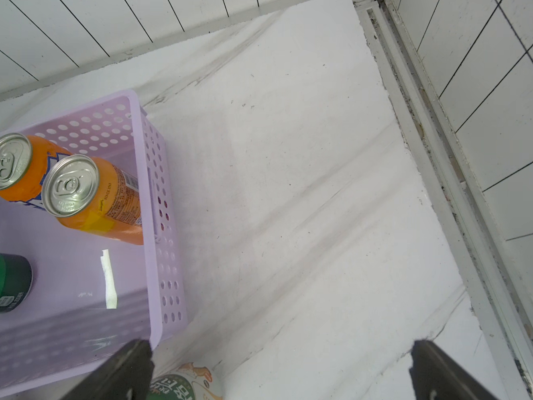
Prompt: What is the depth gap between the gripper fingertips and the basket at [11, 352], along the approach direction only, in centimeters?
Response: 14.3 cm

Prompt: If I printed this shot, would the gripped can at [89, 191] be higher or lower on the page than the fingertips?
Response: higher

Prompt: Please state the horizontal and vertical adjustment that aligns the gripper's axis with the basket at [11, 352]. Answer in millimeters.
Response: left 318 mm, then down 201 mm

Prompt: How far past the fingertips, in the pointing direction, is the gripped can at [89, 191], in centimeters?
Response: 14.7 cm

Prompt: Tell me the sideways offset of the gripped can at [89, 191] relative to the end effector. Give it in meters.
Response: left 0.167 m

